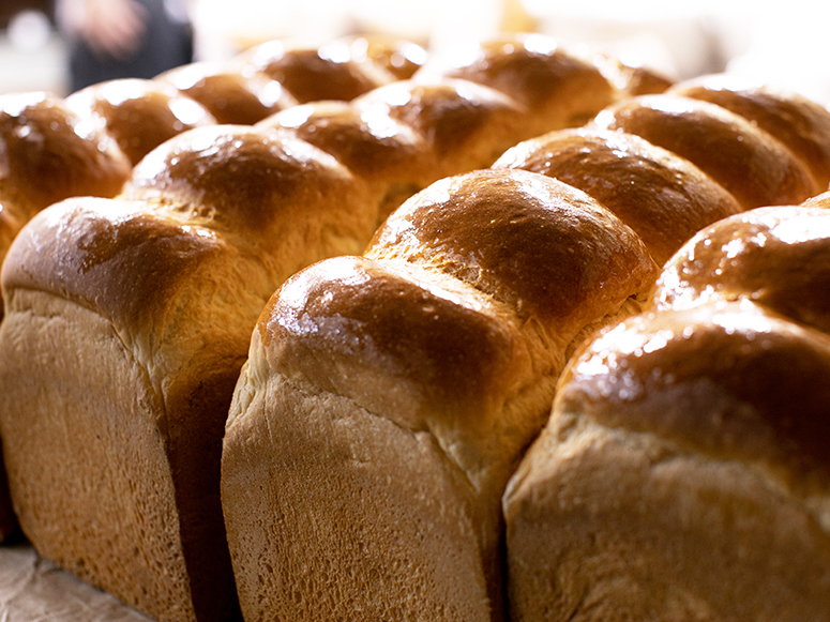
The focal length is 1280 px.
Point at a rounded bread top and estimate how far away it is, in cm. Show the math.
Position in the image: (522, 244)
Edges: (393, 214), (654, 276)
Span in the image = sqrt((654 - 393)**2 + (276 - 214)**2) = 268 px
Physical span ~ 11.5 cm
Distance = focal length * physical span / span in the image = 1280 * 11.5 / 268 = 54.9 cm
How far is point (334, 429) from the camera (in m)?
0.537
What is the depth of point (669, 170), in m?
0.618
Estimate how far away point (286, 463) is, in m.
0.560
